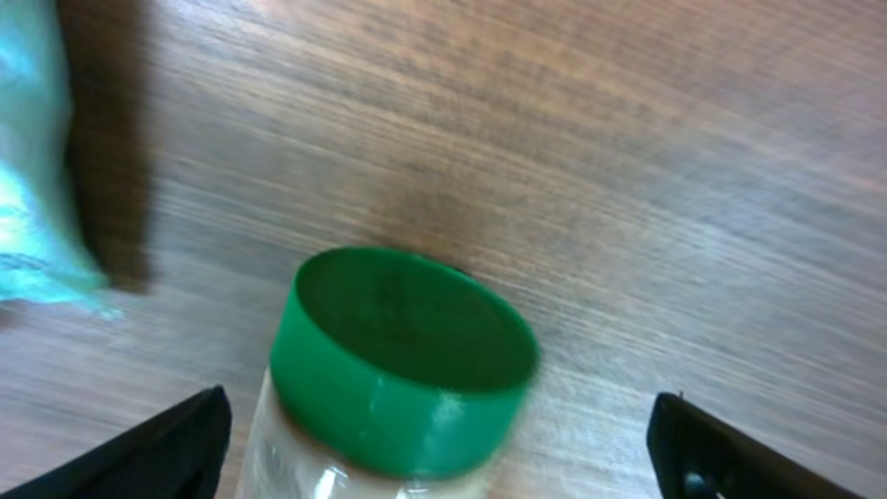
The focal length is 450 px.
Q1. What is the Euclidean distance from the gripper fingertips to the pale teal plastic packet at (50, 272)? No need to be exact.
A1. 12 centimeters

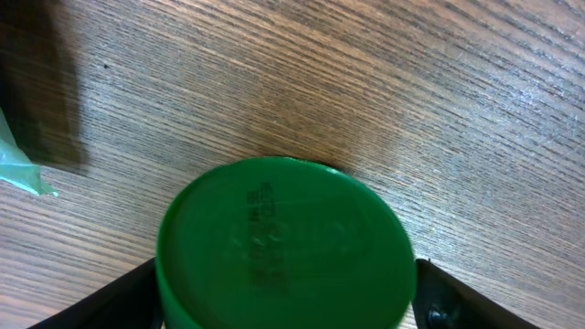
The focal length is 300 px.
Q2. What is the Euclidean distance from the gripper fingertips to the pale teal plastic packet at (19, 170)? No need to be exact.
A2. 9 centimeters

